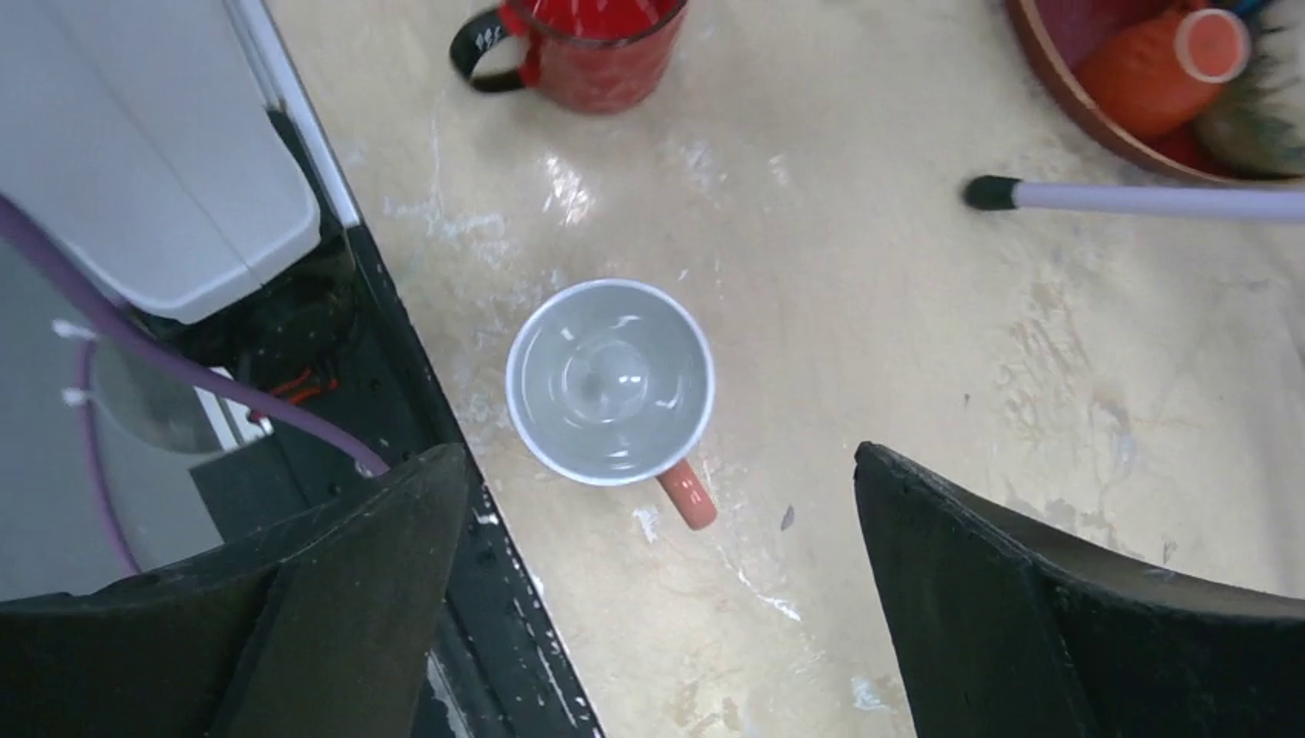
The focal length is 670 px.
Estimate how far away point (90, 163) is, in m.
0.140
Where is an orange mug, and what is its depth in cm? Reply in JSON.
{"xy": [1153, 77], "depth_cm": 34.9}
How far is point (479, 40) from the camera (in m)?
0.280
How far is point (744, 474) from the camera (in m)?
0.370
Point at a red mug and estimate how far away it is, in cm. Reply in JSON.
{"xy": [600, 42], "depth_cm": 27.7}
